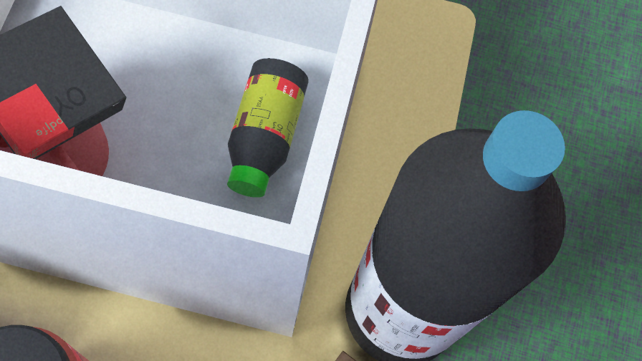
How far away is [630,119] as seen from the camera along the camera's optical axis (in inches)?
27.25

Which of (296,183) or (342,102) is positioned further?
(296,183)

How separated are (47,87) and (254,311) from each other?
200 mm

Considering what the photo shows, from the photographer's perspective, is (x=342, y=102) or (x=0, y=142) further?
(x=0, y=142)

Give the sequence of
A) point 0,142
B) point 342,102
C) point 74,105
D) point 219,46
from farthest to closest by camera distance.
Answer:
point 219,46, point 0,142, point 74,105, point 342,102

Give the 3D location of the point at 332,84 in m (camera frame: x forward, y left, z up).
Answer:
(0.433, -0.006, 0.052)

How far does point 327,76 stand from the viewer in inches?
26.83

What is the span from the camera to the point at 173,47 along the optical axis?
0.681 m

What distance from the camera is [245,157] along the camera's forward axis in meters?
0.605

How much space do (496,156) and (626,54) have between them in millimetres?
454

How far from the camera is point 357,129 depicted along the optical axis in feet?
2.193

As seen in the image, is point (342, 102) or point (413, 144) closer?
point (342, 102)

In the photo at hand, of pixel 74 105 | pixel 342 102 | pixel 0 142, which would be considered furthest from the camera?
pixel 0 142

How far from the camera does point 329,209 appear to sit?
0.640 metres

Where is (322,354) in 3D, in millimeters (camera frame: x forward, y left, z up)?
(597, -1, -130)

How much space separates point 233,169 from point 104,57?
162mm

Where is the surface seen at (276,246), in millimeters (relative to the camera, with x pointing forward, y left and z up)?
(397, 22, -33)

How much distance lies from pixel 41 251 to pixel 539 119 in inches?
13.99

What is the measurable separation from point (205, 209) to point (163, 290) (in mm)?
176

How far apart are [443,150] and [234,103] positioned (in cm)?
31.8

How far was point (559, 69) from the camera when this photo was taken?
2.314 feet

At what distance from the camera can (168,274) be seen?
50.9 cm

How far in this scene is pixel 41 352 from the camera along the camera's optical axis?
436mm
